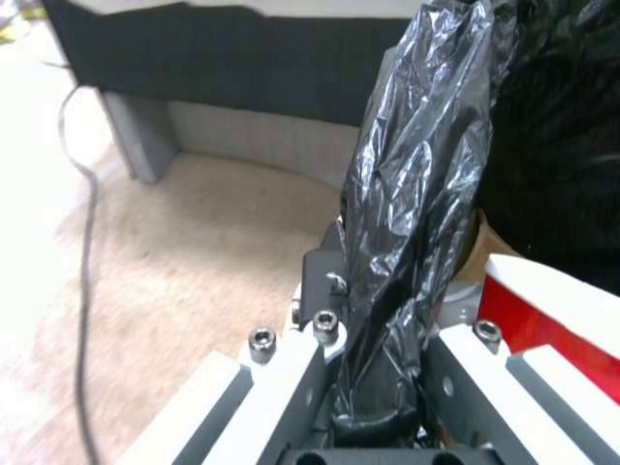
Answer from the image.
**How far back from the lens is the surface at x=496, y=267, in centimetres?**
~18.3 centimetres.

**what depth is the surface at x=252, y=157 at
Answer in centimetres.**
~79.3 centimetres.

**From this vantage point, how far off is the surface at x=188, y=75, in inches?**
~21.0 inches.

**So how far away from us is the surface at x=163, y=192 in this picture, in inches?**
~29.9 inches.

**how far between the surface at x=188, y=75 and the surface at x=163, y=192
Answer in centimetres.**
~29.6 centimetres.

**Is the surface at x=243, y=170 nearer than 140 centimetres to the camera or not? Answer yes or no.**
Yes.

